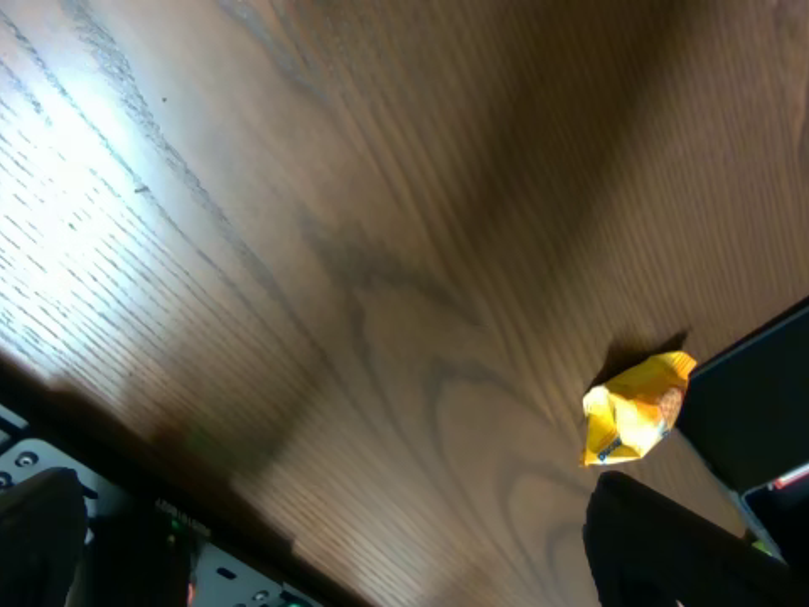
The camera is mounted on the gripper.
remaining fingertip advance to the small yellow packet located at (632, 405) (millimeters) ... 189
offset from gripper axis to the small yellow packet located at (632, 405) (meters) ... right: 0.18 and down: 0.12
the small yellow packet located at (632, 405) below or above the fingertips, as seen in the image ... above
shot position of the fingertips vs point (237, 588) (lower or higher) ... higher
